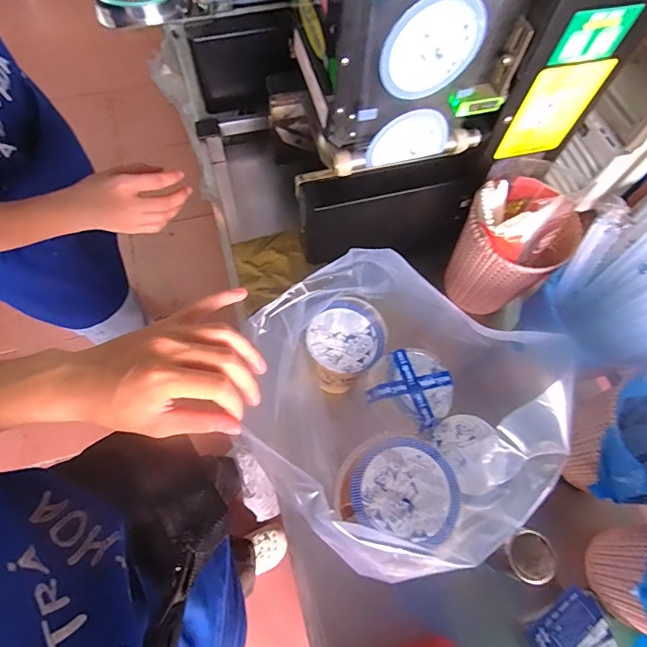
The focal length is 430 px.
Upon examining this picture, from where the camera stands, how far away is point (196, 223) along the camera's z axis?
1.622 meters

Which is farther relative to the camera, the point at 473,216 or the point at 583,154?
the point at 583,154

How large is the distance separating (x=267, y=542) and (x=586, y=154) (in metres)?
1.646

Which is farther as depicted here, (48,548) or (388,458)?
(388,458)

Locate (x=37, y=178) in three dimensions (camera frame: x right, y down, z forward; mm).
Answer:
(-433, -219, 645)

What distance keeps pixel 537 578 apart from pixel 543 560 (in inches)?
0.82

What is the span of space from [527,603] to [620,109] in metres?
1.464

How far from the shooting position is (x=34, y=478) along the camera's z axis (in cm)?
37.3

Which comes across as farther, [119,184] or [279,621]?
[279,621]

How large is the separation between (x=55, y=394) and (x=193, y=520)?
17.5 cm

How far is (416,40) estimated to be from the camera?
376 millimetres

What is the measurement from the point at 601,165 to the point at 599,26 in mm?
1287

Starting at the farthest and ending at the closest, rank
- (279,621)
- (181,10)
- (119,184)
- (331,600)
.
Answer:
1. (279,621)
2. (331,600)
3. (181,10)
4. (119,184)

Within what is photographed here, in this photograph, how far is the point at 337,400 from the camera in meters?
0.624

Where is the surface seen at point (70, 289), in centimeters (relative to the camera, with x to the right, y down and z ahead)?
(-48.5, -6.5, 81.6)

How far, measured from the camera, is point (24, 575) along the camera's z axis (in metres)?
0.272

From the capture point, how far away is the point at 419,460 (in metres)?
0.397

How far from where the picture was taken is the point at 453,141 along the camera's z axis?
507 millimetres

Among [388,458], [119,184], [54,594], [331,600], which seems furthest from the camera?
[331,600]

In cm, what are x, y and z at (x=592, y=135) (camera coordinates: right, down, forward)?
(92.6, -64.6, 146.7)

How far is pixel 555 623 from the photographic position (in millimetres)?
499

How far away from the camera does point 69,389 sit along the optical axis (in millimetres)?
303

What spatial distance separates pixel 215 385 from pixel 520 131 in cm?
45.1
